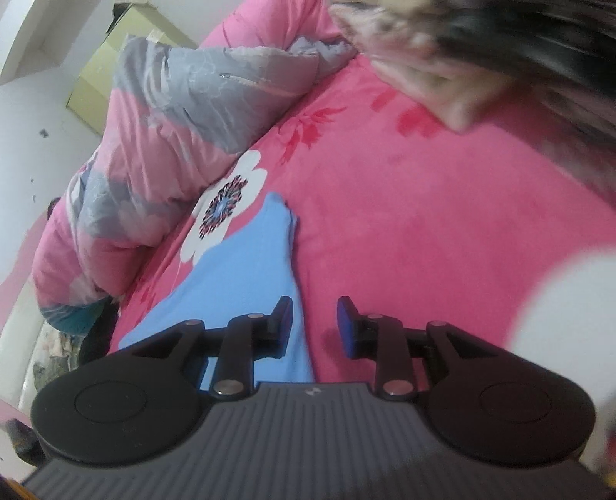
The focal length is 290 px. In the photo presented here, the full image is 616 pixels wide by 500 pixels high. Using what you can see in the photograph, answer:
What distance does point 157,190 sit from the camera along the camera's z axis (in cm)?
52.0

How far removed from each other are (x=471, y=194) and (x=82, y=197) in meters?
0.742

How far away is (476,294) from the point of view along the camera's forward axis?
13.1 cm

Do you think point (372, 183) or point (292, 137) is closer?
point (372, 183)

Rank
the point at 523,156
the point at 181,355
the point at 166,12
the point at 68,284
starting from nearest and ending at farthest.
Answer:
the point at 181,355
the point at 523,156
the point at 68,284
the point at 166,12

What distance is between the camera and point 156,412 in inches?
1.71

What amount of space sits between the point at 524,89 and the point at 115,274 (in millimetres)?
832

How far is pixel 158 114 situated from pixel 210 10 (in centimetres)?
211.5

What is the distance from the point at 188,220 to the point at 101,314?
49.8 centimetres

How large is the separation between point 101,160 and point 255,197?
0.405m

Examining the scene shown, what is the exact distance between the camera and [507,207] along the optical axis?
0.472 ft

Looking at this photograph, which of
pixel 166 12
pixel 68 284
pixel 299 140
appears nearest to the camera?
pixel 299 140

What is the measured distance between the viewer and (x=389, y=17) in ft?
0.526

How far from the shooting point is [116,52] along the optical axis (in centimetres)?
144.0

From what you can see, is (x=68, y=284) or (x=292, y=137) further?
(x=68, y=284)

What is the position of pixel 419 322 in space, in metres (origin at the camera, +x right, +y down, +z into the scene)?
(0.058, 0.046, 0.146)

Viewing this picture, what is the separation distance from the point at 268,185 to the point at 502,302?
351mm

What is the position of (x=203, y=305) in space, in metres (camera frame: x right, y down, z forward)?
(-0.126, 0.077, 0.305)

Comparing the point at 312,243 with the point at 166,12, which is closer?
the point at 312,243

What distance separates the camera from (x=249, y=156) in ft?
1.762

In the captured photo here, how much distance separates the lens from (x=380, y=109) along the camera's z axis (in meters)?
0.325

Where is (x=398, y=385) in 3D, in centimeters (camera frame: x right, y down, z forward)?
(1.9, 3.3, 5.7)

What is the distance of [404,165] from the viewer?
234 millimetres
